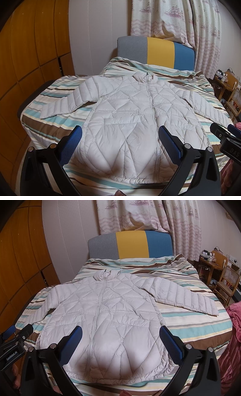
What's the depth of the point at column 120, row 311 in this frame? 0.343 m.
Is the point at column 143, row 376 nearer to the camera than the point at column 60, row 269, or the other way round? The point at column 143, row 376.
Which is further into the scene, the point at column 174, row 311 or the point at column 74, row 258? The point at column 74, row 258.
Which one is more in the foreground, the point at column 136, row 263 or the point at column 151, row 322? The point at column 151, row 322.
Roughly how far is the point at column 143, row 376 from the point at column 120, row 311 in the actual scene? 0.238 m.
